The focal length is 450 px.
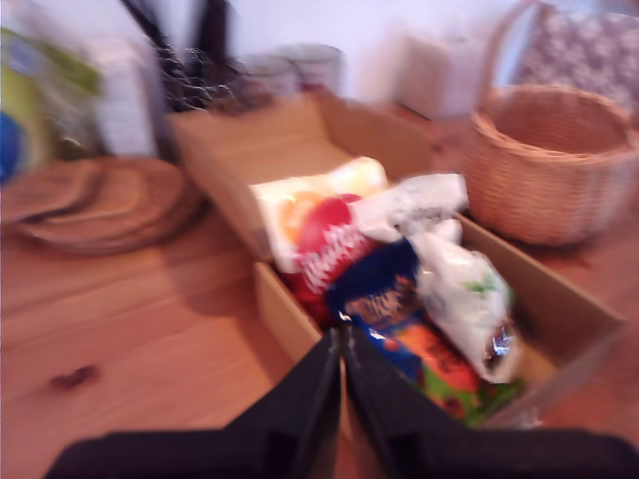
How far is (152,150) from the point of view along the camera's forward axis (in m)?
0.63

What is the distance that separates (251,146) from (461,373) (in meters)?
0.38

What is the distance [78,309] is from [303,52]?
0.51 meters

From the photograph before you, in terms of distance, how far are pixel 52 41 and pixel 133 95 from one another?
0.10 m

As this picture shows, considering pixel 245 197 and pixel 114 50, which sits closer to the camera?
pixel 245 197

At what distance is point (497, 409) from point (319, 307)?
14.8cm

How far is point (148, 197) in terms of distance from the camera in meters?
0.52

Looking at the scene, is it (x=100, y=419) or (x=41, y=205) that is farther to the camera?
(x=41, y=205)

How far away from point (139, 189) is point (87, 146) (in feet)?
0.39

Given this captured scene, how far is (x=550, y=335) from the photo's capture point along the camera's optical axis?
15.21 inches

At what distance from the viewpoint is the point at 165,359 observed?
37.5 centimetres

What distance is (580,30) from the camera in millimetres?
801

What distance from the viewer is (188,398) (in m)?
0.34

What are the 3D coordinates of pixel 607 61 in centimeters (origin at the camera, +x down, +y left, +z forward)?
(-31.2, -47.7, 76.8)

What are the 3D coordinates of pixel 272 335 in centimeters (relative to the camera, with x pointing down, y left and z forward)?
(8.0, 4.8, 39.7)

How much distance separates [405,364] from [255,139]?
36.3 centimetres

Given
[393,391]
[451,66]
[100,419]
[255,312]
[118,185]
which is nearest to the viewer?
[393,391]

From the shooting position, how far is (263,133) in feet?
1.87

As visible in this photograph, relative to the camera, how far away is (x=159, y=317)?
412 mm

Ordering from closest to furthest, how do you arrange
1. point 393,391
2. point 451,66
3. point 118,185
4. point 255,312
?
1. point 393,391
2. point 255,312
3. point 118,185
4. point 451,66

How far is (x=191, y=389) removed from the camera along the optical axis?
0.35 metres

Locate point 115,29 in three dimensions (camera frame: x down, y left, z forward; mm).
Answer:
(-286, 280, 601)
